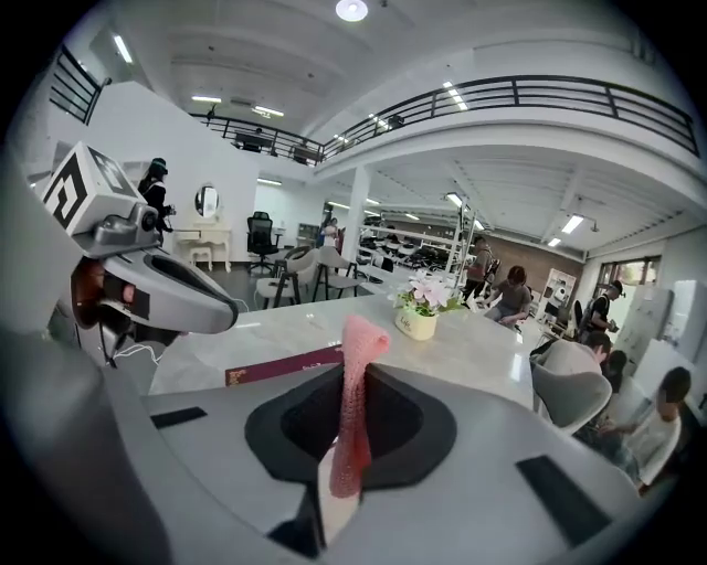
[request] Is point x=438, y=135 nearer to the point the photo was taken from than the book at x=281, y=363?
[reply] no
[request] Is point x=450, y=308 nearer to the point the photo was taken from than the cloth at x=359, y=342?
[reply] no
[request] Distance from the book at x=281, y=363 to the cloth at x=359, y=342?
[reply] ~223 mm
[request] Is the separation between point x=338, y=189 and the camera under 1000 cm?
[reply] yes
